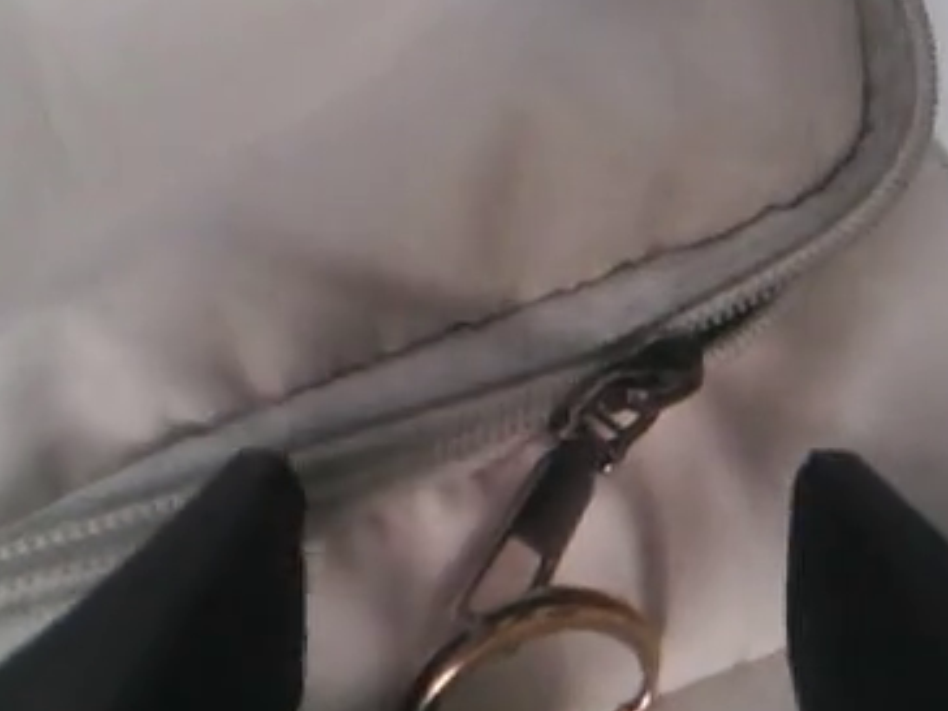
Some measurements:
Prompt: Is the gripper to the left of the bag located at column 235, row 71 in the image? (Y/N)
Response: N

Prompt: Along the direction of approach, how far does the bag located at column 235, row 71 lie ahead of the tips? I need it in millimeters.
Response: 156 millimeters

